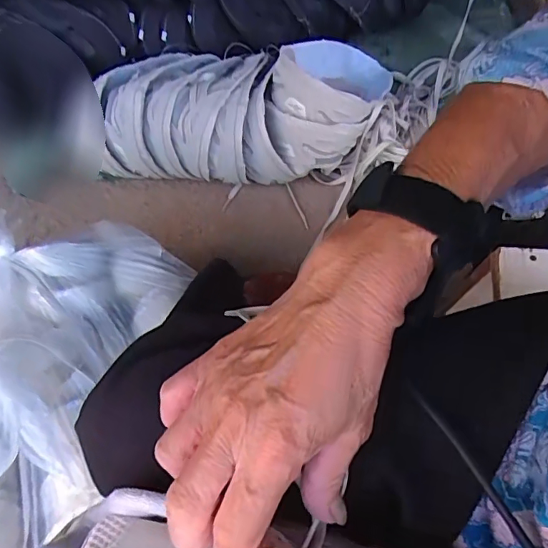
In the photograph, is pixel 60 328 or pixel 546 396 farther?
pixel 60 328

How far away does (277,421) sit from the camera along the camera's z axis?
0.661 ft

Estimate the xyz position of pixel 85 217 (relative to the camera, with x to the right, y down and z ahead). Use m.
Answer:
(-0.267, -0.080, 0.701)

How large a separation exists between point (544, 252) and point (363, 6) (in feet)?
1.410

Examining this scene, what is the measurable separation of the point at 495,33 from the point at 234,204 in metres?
0.444

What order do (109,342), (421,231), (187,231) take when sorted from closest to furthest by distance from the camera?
1. (421,231)
2. (109,342)
3. (187,231)

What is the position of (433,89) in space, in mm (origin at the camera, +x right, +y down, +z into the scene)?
(233, -271, 723)

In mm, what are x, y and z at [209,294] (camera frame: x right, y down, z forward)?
(-53, 17, 410)

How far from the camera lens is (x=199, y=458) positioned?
206mm

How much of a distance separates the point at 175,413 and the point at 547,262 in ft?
1.231

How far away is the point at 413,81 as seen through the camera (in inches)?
28.34

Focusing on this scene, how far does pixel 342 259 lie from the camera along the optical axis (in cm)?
22.4

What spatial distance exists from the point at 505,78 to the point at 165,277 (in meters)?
0.335

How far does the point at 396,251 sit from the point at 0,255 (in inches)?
15.98

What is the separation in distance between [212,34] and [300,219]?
27.4 centimetres

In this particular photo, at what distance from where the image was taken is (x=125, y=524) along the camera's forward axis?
24.2 centimetres

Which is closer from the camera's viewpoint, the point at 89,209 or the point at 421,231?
the point at 421,231

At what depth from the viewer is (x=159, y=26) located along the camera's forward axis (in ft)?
2.180

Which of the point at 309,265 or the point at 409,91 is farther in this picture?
the point at 409,91

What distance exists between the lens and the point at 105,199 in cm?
69.1

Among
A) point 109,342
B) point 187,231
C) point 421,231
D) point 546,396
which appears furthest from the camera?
point 187,231

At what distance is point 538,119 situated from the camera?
0.745 ft

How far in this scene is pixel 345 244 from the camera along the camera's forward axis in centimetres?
22.8
